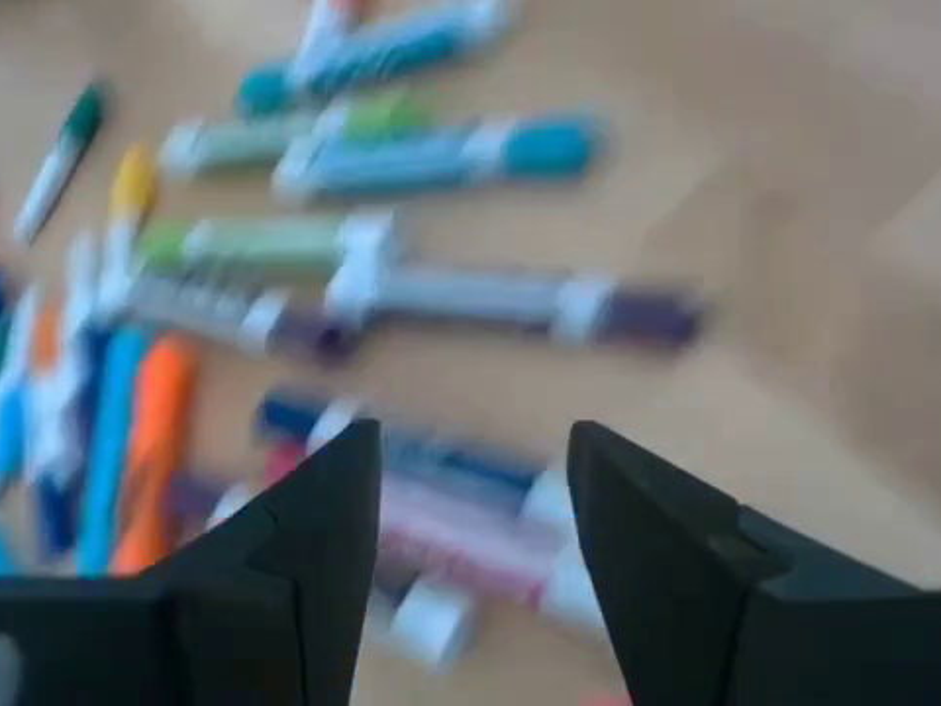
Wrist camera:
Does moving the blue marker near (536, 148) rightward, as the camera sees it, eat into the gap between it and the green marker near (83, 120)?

No

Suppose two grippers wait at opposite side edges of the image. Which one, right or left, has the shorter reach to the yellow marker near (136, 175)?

Left

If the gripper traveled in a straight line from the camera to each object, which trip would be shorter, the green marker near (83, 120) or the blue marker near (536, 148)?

The blue marker

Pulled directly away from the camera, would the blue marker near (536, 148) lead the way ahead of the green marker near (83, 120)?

No

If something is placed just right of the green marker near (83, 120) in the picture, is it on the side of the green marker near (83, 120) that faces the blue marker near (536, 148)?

Yes

